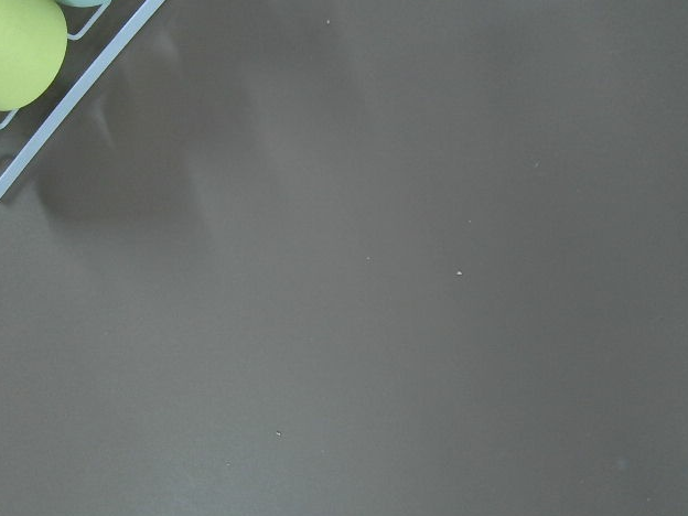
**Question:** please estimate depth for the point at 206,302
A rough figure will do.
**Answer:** Roughly 0.39 meters.

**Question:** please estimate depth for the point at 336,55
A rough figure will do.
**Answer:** Roughly 0.38 meters.

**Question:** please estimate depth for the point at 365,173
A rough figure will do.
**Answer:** Roughly 0.38 meters.

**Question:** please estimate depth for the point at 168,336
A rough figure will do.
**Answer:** Roughly 0.39 meters.

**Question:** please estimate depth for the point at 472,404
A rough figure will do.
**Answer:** Roughly 0.38 meters.

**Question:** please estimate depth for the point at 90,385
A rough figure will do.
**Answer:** Roughly 0.39 meters.

